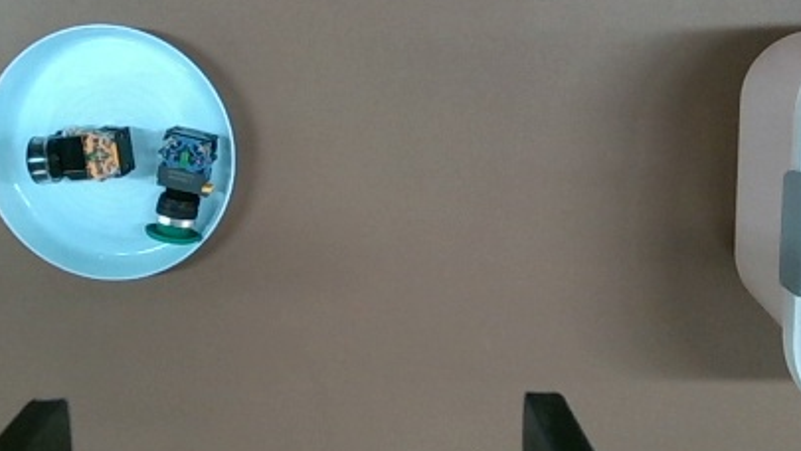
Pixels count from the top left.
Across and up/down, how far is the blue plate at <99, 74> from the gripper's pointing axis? 17.1 centimeters left and 6.2 centimeters up
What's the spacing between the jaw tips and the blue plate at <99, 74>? about 43.3 centimeters
